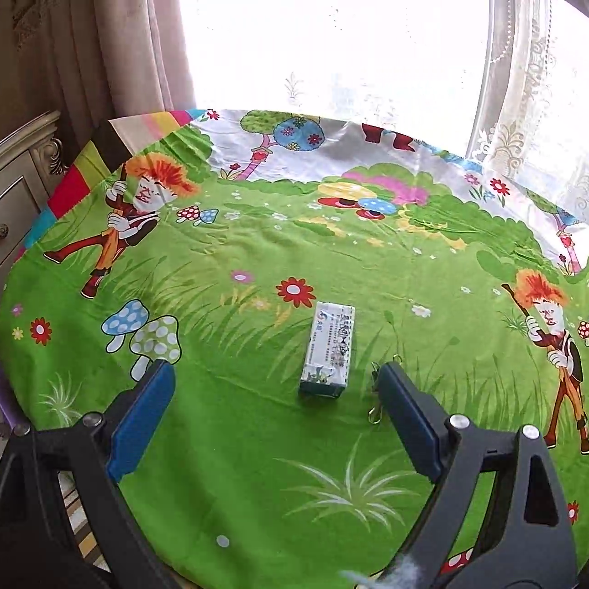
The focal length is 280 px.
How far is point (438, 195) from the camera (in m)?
0.384
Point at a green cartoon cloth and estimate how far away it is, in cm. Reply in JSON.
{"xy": [227, 456], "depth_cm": 17.1}
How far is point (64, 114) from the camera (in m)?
0.355
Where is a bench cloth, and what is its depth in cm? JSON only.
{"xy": [255, 456], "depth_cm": 17.2}
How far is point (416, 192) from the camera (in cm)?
39.1
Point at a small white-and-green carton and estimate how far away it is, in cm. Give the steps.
Pixel: (328, 349)
Endpoints: (307, 347), (350, 353)
Apparent span = √((350 − 307)² + (353 − 347)²) = 43 px
Actual span ≈ 3.2 cm
Depth = focal length × actual span / apparent span = 280 × 3.2 / 43 = 20.8 cm
